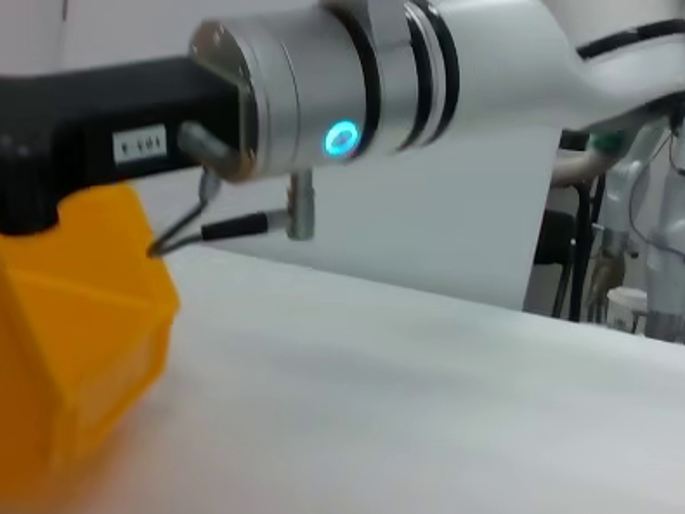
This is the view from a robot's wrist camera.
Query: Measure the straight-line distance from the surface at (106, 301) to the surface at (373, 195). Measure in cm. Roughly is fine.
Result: 33
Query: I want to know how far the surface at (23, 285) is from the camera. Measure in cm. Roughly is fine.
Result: 54
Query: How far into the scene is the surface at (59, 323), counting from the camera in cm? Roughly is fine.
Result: 53
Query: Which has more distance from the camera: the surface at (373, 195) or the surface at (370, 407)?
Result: surface at (373, 195)
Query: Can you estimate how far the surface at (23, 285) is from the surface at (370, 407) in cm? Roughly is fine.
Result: 20
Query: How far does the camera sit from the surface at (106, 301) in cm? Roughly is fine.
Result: 54
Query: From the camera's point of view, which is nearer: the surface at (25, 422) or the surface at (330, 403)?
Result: surface at (25, 422)
